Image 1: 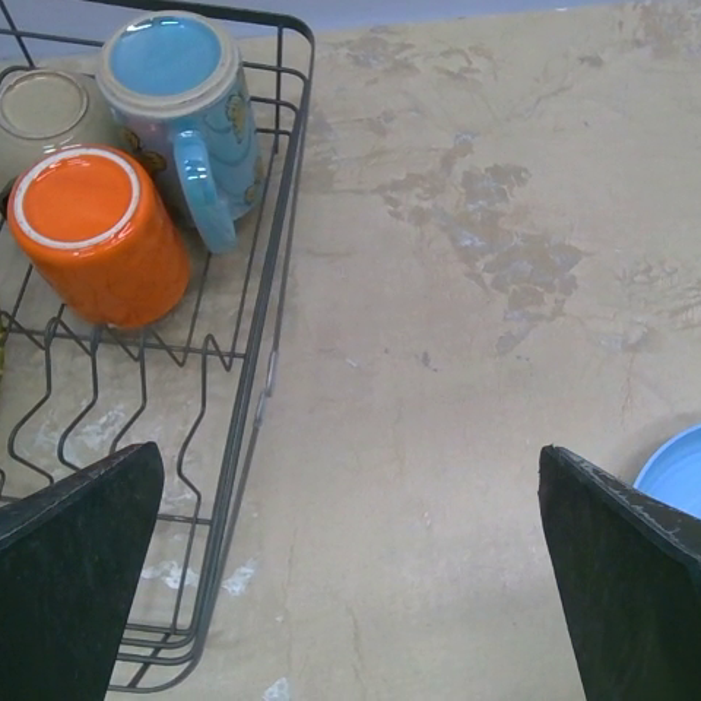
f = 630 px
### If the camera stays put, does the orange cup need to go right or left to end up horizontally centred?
right

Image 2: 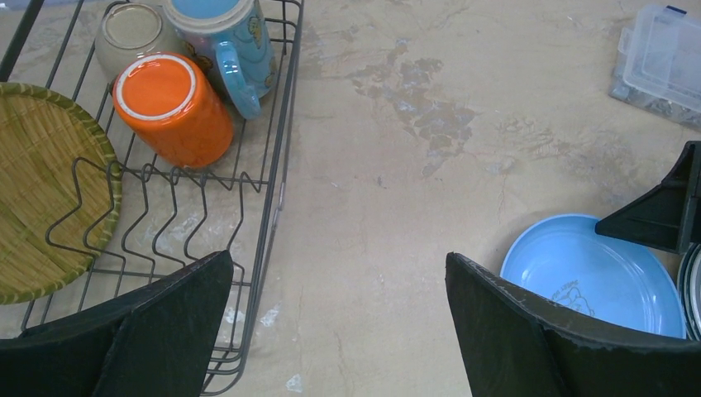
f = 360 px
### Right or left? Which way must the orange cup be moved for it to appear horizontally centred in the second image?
right

